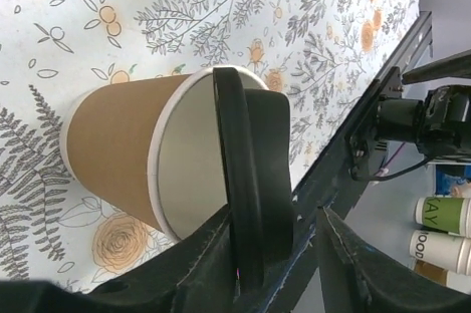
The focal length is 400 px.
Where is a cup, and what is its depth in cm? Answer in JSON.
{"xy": [141, 140], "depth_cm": 15.4}
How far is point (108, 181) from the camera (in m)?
0.178
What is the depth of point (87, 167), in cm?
19.1
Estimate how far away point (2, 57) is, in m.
0.178
